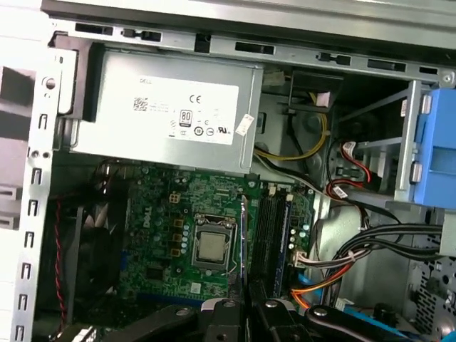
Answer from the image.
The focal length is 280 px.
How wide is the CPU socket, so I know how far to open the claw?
Approximately 0.04 metres.
